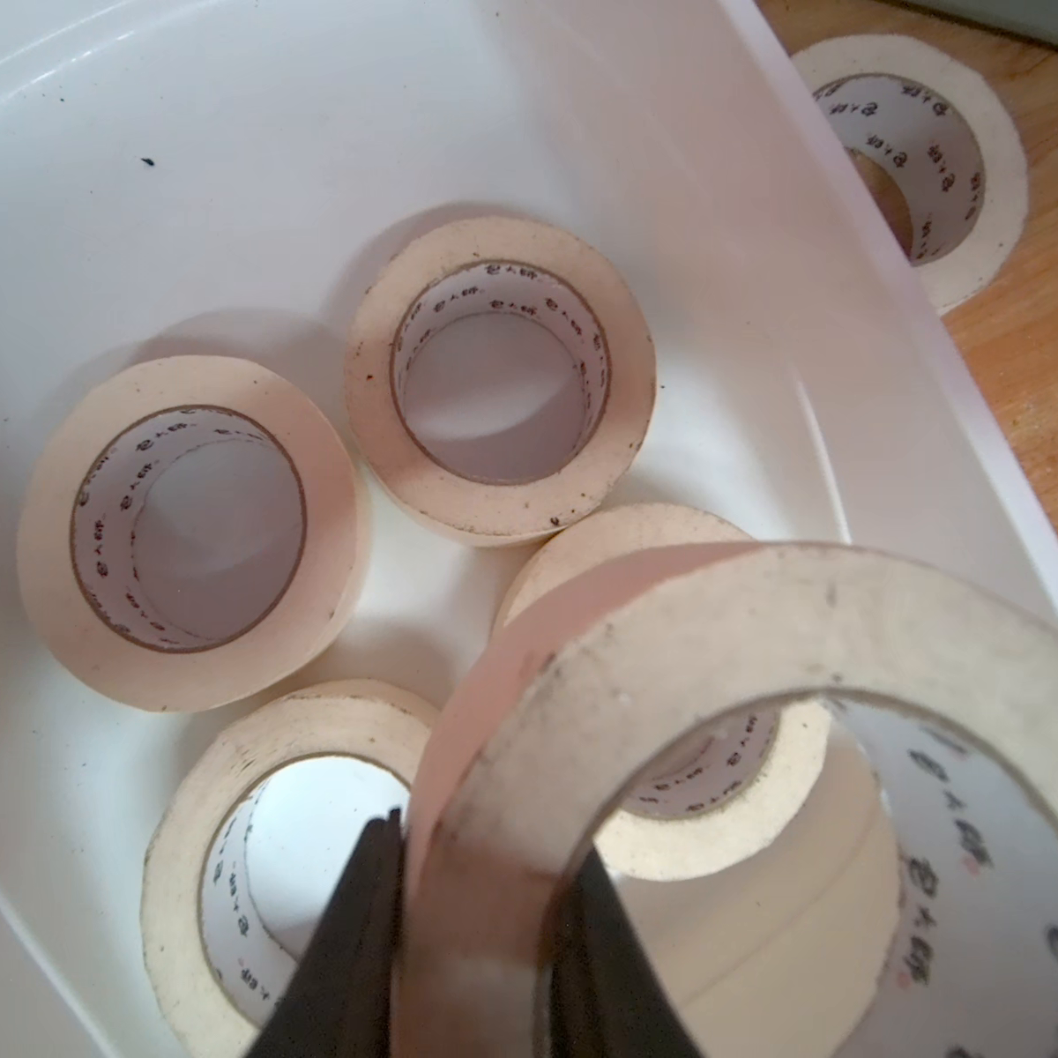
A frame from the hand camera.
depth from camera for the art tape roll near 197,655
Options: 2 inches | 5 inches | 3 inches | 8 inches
8 inches
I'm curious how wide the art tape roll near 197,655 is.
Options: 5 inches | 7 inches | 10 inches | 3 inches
5 inches
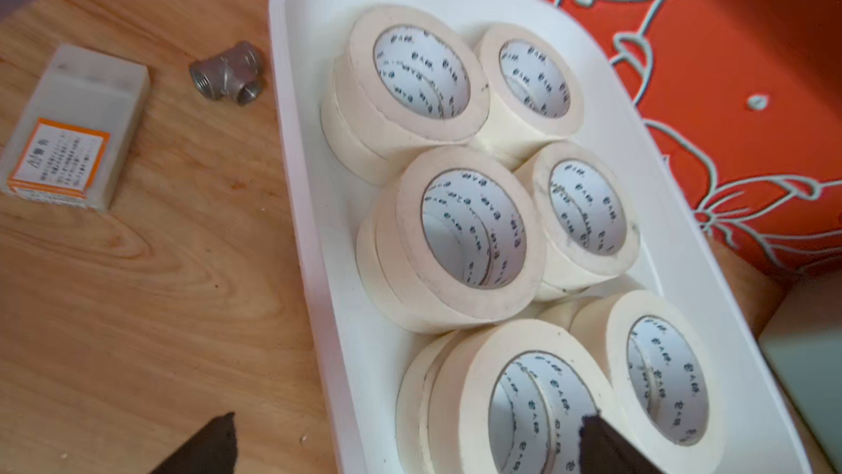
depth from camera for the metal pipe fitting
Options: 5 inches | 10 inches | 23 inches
10 inches
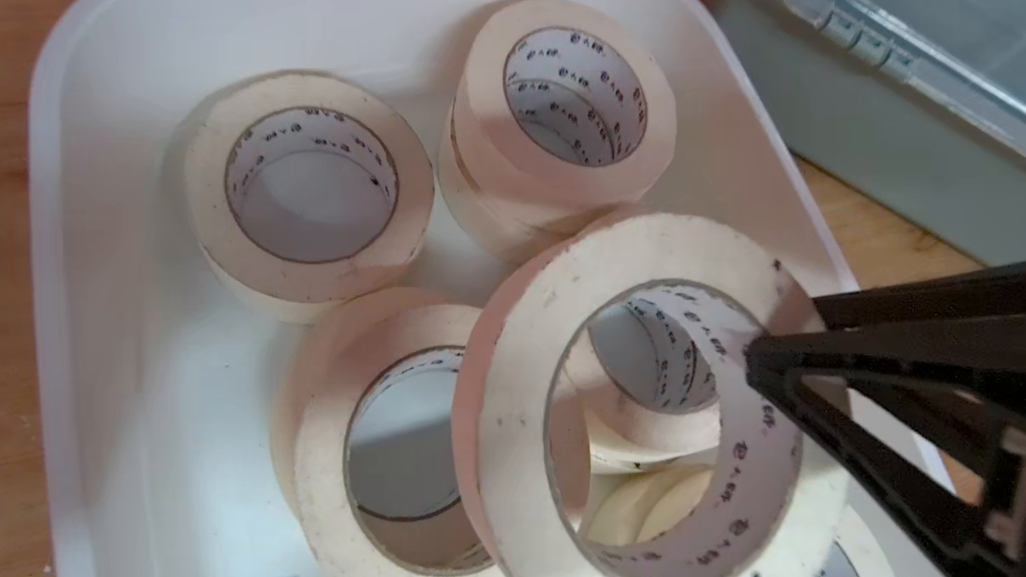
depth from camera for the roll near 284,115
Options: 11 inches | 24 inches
11 inches
